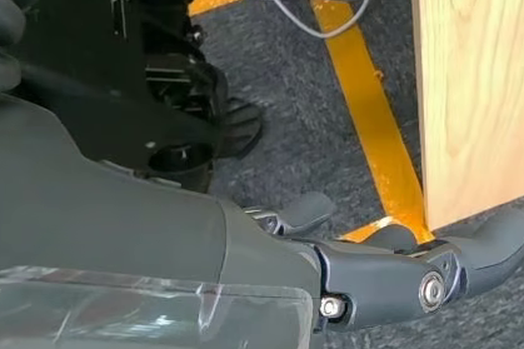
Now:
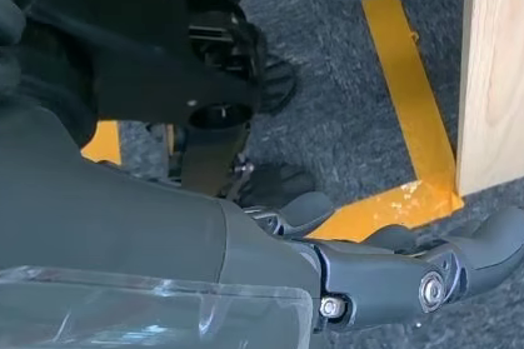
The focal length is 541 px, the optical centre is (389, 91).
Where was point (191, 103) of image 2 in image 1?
[150, 145]
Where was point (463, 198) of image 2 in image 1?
[433, 232]
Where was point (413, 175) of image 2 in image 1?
[382, 212]
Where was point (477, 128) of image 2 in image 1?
[439, 159]
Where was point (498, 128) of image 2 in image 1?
[460, 158]
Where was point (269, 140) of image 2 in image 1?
[236, 184]
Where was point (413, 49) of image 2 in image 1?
[378, 87]
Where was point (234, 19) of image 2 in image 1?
[192, 60]
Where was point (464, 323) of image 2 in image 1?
out of view
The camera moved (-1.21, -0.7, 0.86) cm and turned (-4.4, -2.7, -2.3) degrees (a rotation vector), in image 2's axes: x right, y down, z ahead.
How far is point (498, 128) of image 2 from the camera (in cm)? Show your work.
Match in image 1: (460, 158)
Lens distortion: small
Without the rotation = (460, 158) rotated by (4.4, 2.7, 2.3) degrees = (484, 120)
Disparity in x = 484 - 498 = -14 px
Pixels from centre = 484 - 389 = 95 px
Depth = (focal length * move right - pixels from centre * move ahead) / disparity = (541 * (-1.21) - 95 * 0.86) / (-14) = (-654.61 - 81.7) / (-14) = -736.31 / (-14) = 52.6 cm
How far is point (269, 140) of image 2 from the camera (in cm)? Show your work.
Match in image 1: (236, 184)
Lens distortion: small
Without the rotation = (236, 184) rotated by (4.4, 2.7, 2.3) degrees = (262, 135)
Disparity in x = 262 - 269 = -7 px, too small to triangulate
Estimated depth ~ 78.5 cm
